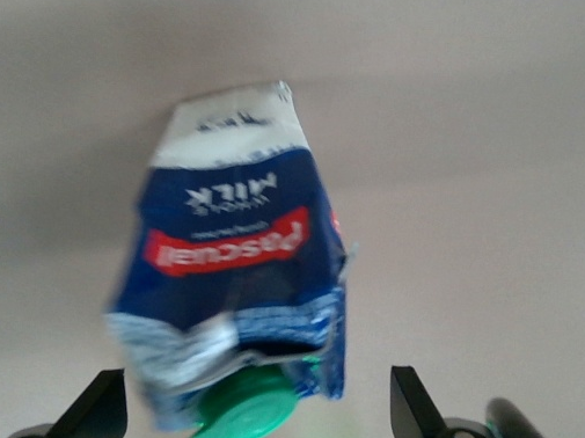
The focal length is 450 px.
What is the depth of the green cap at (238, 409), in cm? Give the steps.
Physical span ≈ 3.3 cm
Edges: (192, 435), (290, 382)
Span in pixels = √((290 − 192)² + (435 − 382)²) = 111 px
Distance = focal length × physical span / span in pixels = 450 × 3.3 / 111 = 13.4 cm
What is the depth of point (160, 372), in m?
0.12
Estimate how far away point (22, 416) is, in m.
0.41
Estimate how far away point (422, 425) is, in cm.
11.4
